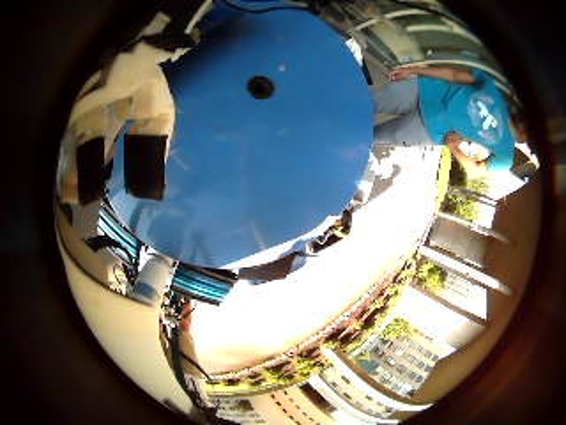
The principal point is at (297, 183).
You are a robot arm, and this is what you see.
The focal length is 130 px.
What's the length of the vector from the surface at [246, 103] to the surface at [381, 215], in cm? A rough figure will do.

296 cm

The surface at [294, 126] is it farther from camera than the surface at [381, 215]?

nope

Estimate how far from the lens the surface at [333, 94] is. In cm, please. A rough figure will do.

39 cm

